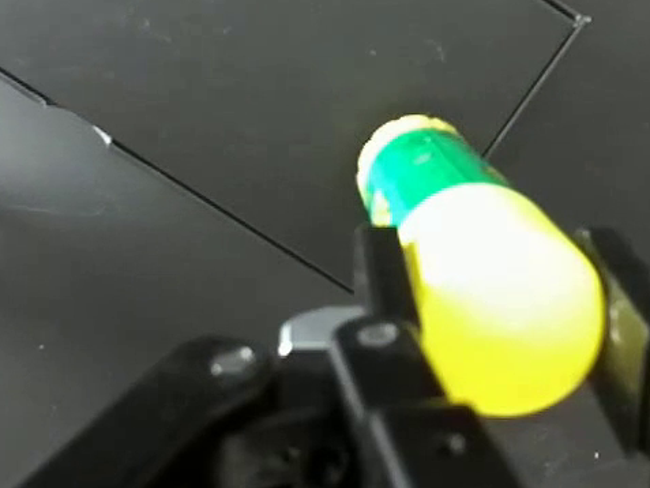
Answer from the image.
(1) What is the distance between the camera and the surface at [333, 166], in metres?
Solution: 0.273 metres.
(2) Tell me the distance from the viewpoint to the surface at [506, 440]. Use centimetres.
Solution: 38.6 centimetres.
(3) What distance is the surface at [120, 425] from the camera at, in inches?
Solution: 4.3 inches.
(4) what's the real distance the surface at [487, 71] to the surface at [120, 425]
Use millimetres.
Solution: 179 millimetres.
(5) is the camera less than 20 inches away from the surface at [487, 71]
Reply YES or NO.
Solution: YES.
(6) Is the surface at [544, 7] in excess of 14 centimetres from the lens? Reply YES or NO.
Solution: YES.
